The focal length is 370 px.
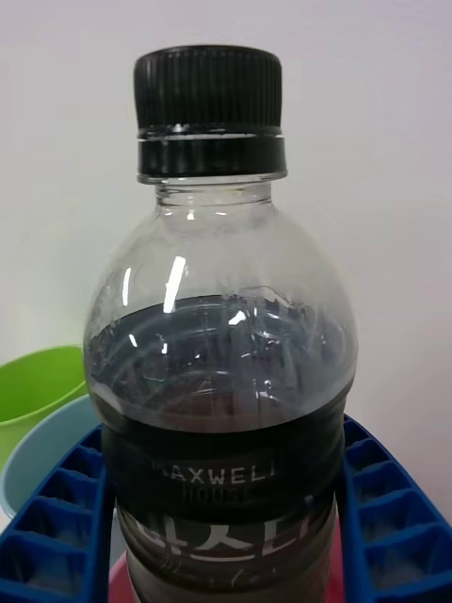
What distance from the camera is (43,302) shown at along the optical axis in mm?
523

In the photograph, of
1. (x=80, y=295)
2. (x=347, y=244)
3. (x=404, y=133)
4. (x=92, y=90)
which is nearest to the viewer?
(x=404, y=133)

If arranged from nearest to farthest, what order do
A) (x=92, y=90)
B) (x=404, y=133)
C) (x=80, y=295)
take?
(x=404, y=133), (x=92, y=90), (x=80, y=295)

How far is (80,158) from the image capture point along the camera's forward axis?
0.36 m

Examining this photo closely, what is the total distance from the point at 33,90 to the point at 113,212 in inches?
5.80

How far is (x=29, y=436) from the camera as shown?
338 mm

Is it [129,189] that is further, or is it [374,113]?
[129,189]

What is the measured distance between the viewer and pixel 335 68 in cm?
22.4

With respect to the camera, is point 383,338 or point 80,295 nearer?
point 383,338

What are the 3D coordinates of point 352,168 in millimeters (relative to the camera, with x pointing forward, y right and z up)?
(240, 85, 89)

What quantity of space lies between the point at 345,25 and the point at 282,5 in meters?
0.04

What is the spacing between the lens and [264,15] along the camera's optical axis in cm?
23.2

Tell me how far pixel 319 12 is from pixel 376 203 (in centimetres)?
11.7

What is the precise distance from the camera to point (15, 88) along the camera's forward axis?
38.0 centimetres

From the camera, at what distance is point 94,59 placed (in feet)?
1.00

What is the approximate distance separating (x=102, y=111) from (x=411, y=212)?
0.27m

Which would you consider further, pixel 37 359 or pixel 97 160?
pixel 37 359

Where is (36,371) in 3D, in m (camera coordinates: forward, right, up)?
(0.513, -0.259, -0.094)

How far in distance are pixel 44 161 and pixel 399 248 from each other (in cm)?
36.9

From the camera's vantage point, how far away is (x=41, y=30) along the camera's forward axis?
328mm

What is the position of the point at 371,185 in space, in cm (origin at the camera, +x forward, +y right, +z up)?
(23.9, 9.7, 7.7)

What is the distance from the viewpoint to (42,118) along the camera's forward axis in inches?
14.72

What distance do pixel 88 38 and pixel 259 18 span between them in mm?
155
